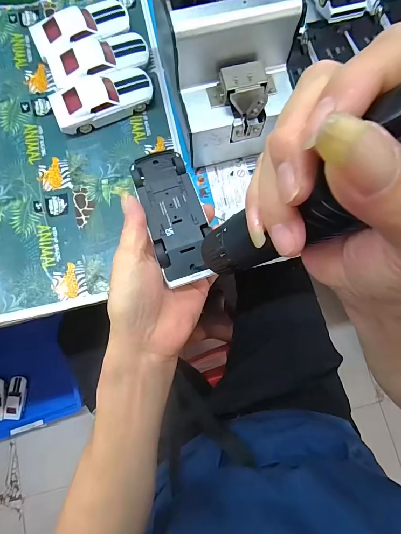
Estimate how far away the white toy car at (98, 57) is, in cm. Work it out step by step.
Edges: (49, 69), (147, 45)
True size: about 13.6 cm
Size in the image = sqrt((147 - 49)^2 + (69 - 45)^2) = 101 px
Focal length: about 310 px
Distance from the camera = focal length * true size / size in the image = 310 * 13.6 / 101 = 41.7 cm
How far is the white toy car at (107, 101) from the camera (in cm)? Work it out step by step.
Edges: (54, 117), (151, 78)
True size: about 13.5 cm
Size in the image = sqrt((151 - 54)^2 + (117 - 78)^2) = 105 px
Distance from the camera = focal length * true size / size in the image = 310 * 13.5 / 105 = 39.9 cm
